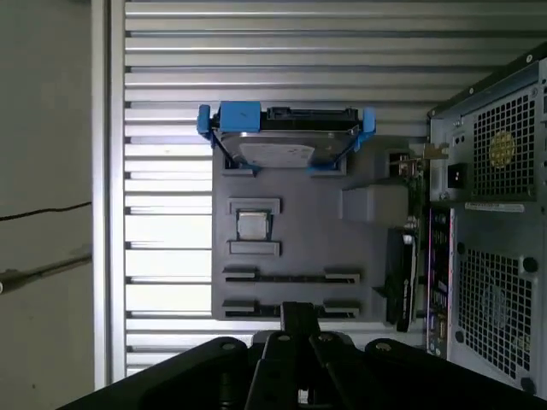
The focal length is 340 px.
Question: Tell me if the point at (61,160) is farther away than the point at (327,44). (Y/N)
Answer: Y.

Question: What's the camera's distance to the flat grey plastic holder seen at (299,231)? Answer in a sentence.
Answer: I'd say 37.3 cm.

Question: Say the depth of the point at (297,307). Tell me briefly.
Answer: Close to 15.0 cm.

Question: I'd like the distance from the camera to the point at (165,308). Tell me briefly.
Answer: About 38.1 cm from the camera.

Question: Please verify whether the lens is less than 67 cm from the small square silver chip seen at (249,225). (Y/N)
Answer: Y.

